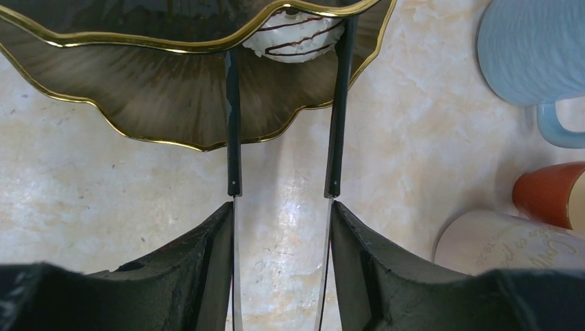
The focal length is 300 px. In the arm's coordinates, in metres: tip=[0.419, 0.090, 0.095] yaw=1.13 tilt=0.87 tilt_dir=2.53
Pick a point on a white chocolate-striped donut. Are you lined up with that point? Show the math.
White chocolate-striped donut: pixel (292, 41)
Where the gripper would land if lowered straight down: (266, 193)
Gap right in the picture ~ 0.003 m
Gap up in the picture ~ 0.084 m
Picture right, in the arm's axes = (cos(yaw), sin(yaw)) = (cos(1.13), sin(1.13)) = (0.427, 0.904)
Picture up, in the arm's axes = (-sin(yaw), cos(yaw)) = (-0.904, 0.427)
Move = gap right * picture right + gap up * picture up = 0.003 * (0.427, 0.904) + 0.084 * (-0.904, 0.427) = (-0.075, 0.039) m
Goal = tip + move = (0.419, 0.090) + (-0.075, 0.039) = (0.344, 0.129) m
Length of the move = sqrt((-0.075)**2 + 0.039**2) = 0.085 m
Lined up (within 0.02 m)? 0.085 >= 0.02, so no
